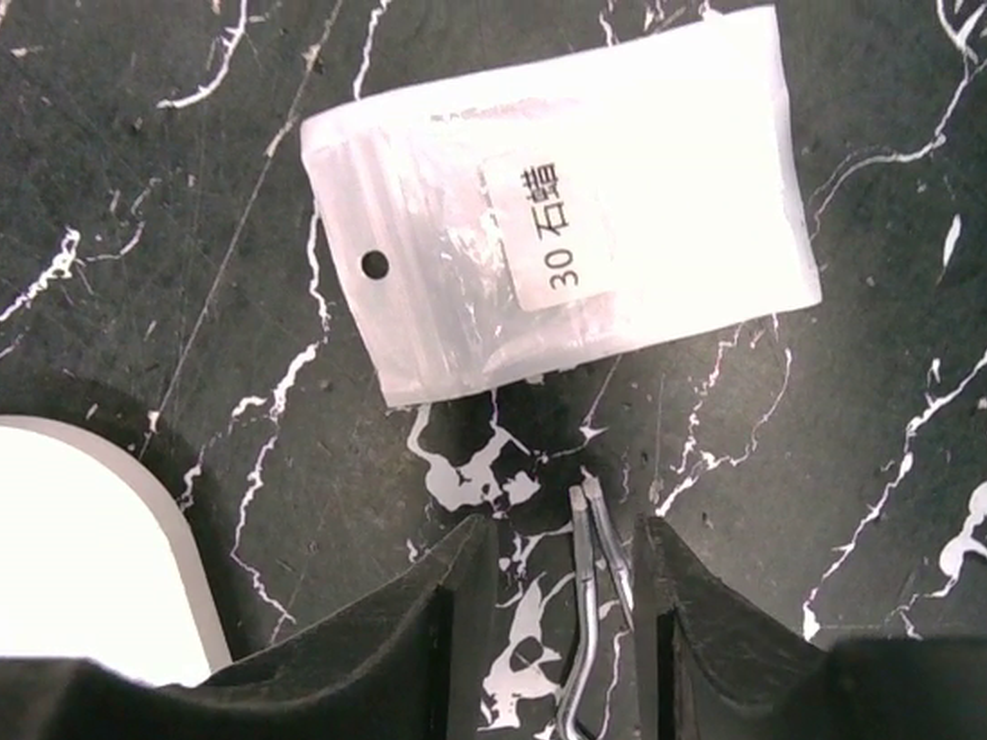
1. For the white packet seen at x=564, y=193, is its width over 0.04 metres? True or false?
True
